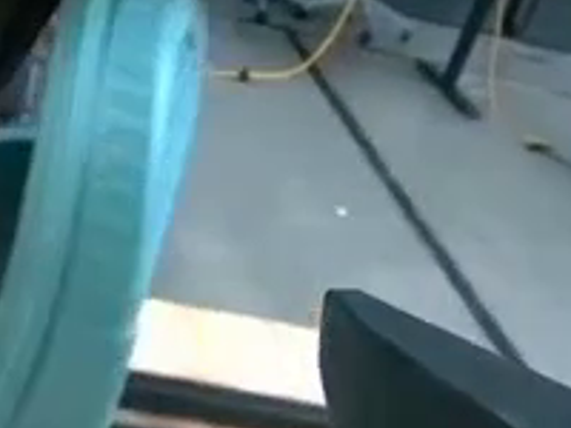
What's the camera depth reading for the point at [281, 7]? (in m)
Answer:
4.84 m
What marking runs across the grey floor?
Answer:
A long dark line runs diagonally across the grey floor.
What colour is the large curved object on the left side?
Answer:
The large curved object on the left is teal.
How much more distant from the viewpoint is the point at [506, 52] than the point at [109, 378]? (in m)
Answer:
5.00 m
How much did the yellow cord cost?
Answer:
Can't tell from the photo.
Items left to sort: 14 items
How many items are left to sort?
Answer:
There are 14 items left to sort.
